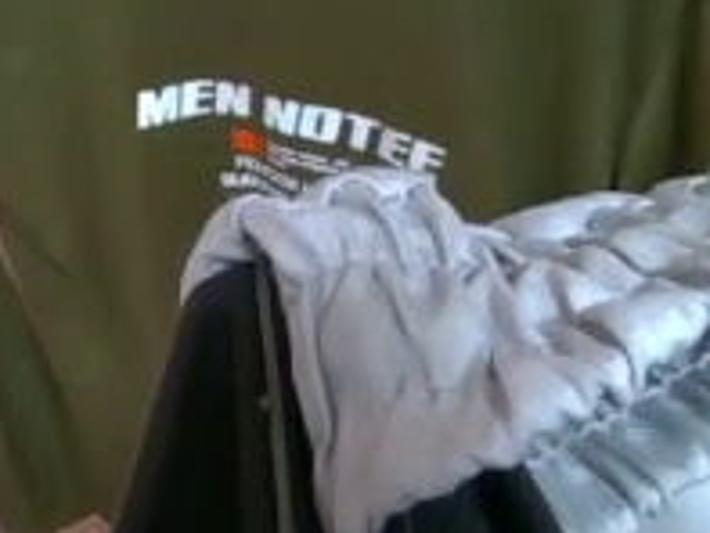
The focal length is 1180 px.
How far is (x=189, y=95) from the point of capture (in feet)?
1.705

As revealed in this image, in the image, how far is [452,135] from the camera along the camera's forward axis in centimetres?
48.9

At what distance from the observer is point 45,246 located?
61.1cm

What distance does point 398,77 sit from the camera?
48.0 cm

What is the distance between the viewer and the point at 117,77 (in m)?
0.522

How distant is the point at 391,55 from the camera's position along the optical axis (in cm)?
47.5

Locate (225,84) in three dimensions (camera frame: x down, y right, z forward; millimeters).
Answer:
(-78, -58, 511)

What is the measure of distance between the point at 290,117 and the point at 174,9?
0.067 metres

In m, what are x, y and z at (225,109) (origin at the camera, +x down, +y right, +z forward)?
(-0.069, -0.059, 0.520)

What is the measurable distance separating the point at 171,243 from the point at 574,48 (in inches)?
8.68

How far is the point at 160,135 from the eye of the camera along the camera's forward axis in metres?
0.537

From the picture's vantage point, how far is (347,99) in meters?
0.496

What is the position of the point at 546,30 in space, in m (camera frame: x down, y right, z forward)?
(-0.086, 0.067, 0.449)

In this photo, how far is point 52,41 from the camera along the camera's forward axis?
0.518 m
